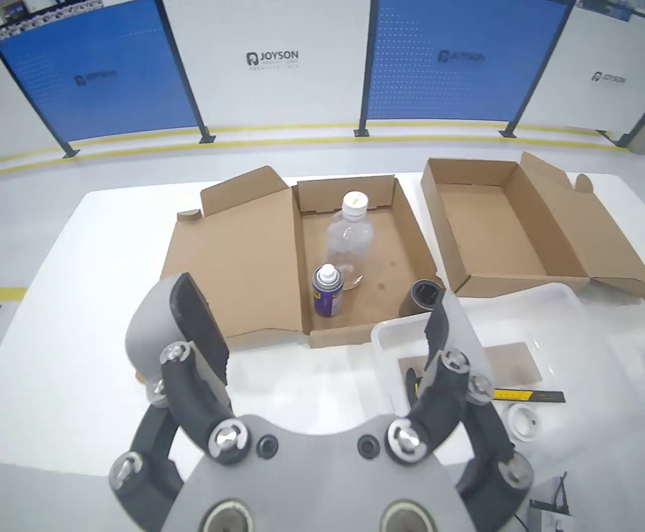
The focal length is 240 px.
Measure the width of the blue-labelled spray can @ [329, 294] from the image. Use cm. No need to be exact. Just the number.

4

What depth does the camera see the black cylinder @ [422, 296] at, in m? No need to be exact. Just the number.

0.35

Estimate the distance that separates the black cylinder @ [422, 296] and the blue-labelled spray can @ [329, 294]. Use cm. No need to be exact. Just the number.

14

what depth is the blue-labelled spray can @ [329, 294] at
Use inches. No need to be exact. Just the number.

13

